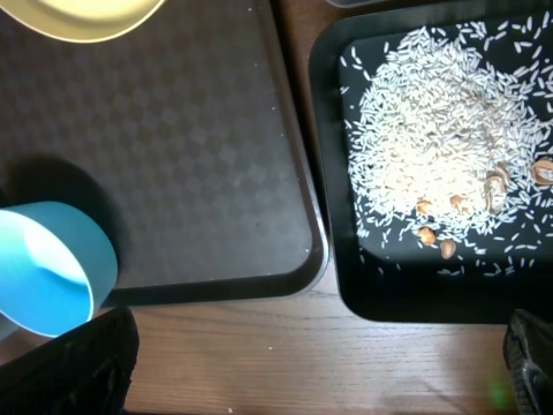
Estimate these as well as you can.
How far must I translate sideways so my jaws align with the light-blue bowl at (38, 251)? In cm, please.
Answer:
left 25.9 cm
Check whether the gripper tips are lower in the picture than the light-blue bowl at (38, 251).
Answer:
yes
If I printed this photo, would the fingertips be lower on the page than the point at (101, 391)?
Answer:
no
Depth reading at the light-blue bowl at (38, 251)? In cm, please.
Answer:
34.4 cm
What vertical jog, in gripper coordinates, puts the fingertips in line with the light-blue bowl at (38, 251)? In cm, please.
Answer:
down 11.1 cm
